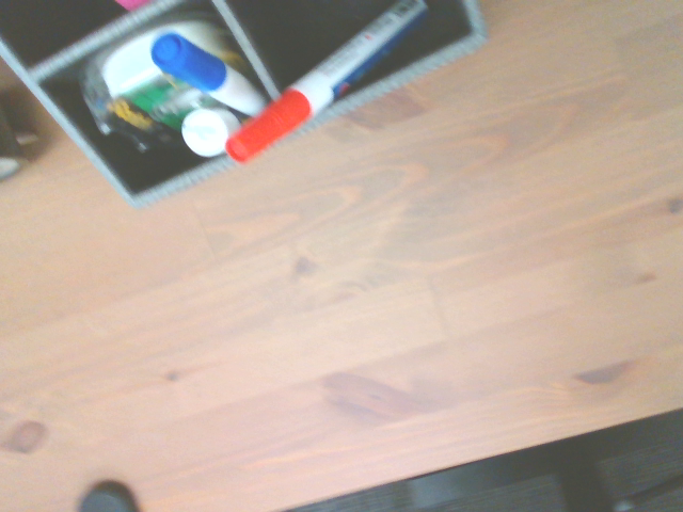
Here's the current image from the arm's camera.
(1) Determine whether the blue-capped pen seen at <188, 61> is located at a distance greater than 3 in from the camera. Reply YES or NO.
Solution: YES
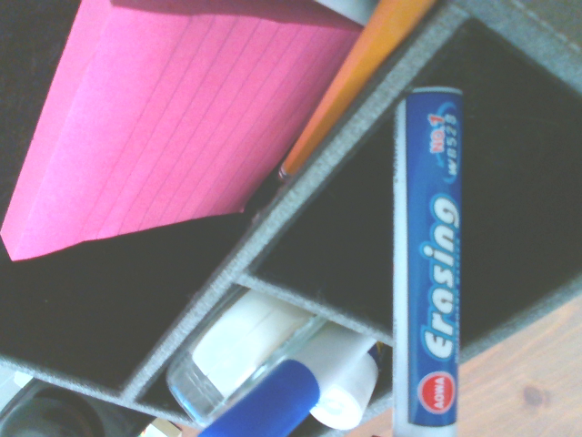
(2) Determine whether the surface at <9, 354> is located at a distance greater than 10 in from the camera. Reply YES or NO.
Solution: NO
